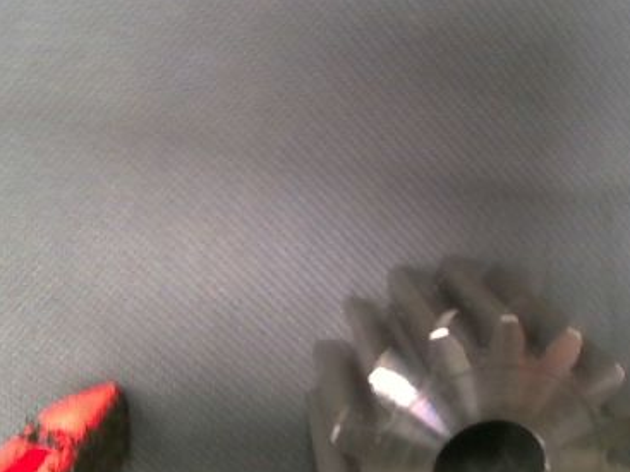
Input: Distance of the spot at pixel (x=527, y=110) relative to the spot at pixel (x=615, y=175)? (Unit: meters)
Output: It comes to 0.017 m.
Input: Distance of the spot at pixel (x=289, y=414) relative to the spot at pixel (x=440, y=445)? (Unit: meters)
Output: It comes to 0.027 m.
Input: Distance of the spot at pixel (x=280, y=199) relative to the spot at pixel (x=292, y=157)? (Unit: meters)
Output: It comes to 0.006 m.
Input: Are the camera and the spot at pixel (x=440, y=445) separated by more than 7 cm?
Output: Yep.
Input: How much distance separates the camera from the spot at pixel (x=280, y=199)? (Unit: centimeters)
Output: Estimated at 9.7 cm.
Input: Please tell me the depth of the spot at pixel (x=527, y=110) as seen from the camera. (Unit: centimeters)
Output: About 9.5 cm.
